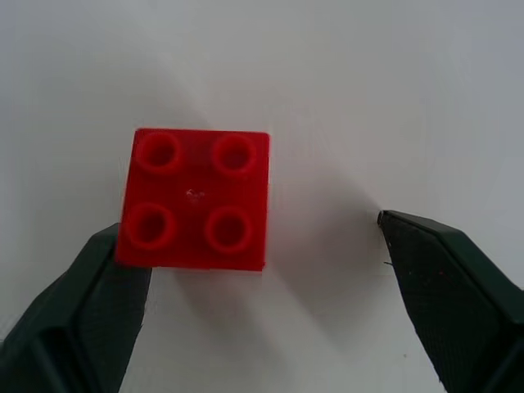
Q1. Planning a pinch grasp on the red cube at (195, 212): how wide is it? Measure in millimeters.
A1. approx. 30 millimeters

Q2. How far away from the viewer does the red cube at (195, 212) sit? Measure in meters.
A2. approx. 0.069 meters

